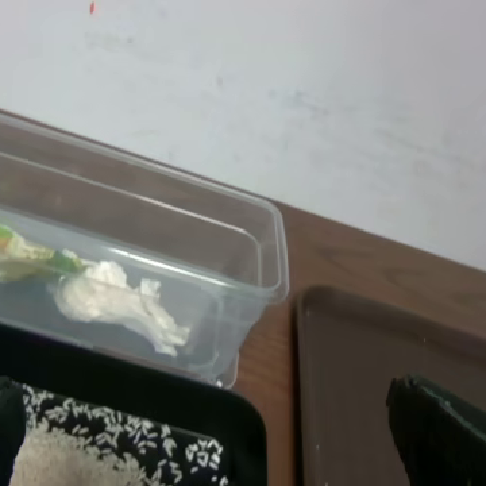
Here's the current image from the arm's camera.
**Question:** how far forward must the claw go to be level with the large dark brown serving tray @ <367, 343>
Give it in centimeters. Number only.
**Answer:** 26.8

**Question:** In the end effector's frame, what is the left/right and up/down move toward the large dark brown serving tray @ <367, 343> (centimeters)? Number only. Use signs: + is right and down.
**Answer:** (15.8, 20.2)

